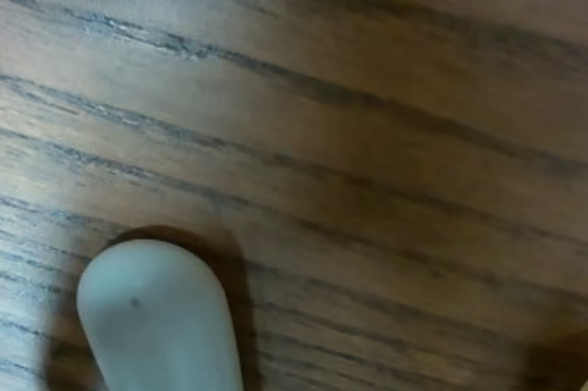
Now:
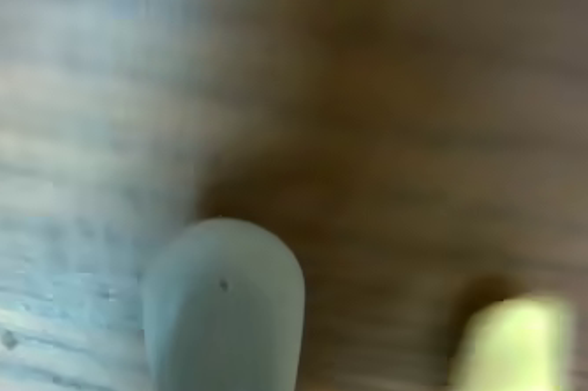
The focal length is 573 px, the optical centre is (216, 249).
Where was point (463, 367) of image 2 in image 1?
out of view
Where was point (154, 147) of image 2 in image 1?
[240, 150]
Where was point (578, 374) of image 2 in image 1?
out of view
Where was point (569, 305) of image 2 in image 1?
out of view
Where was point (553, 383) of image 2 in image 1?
out of view
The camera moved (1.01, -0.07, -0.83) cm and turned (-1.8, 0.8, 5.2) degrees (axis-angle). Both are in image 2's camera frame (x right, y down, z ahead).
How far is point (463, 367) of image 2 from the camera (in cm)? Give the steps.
In image 1: out of view, so can't triangulate
Estimated depth ≈ 9.4 cm
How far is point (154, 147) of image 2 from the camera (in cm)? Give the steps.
In image 1: (240, 150)
Lens distortion: small
Corrected for the turn = (240, 150) rotated by (1.8, -0.8, -5.2) degrees = (222, 130)
Parallax in x = 222 - 154 = 68 px
Pixels from centre = 222 - 216 = 6 px
Depth = (focal length × move right - pixels from centre × move ahead) / parallax = (573 × 1.01 - 6 × (-0.83)) / 68 = (578.73 - (-4.98)) / 68 = 583.71 / 68 = 8.6 cm
